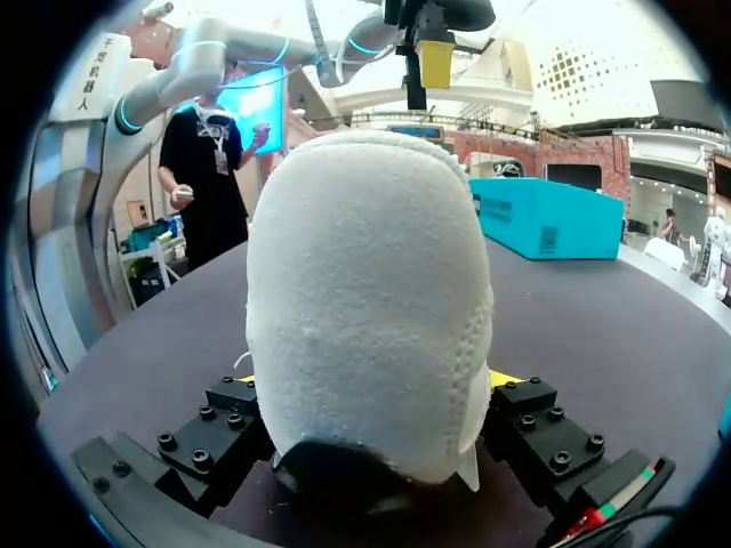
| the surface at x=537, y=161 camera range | 4928 mm. |
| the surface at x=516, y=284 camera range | 271 mm. |
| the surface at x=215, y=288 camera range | 296 mm. |
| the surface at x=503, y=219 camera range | 438 mm. |
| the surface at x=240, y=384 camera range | 76 mm. |
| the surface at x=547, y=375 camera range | 129 mm. |
